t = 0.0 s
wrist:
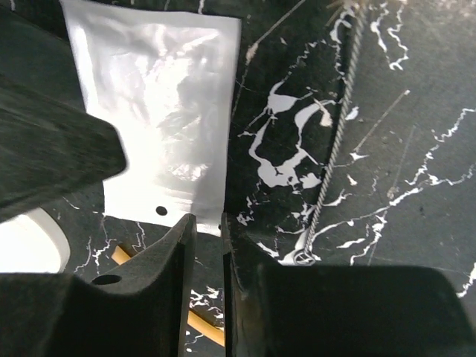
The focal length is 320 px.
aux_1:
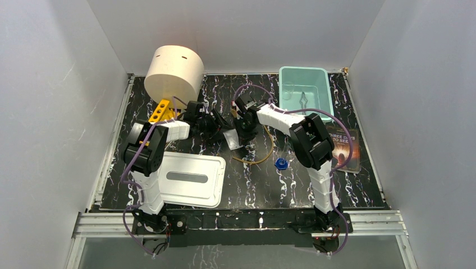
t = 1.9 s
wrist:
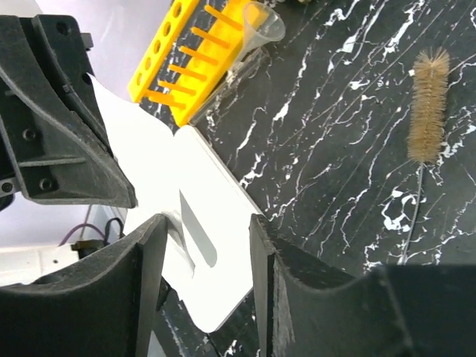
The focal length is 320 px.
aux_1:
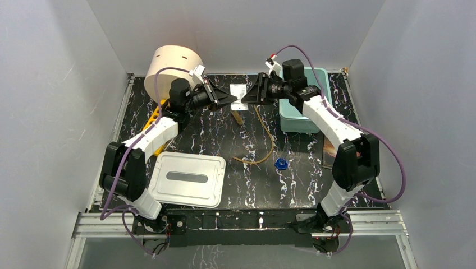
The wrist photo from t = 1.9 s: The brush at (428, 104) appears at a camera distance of 28.6 cm.
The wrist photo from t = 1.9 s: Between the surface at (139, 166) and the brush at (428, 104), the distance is 26.1 cm.
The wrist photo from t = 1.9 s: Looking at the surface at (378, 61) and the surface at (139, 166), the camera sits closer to the surface at (139, 166).
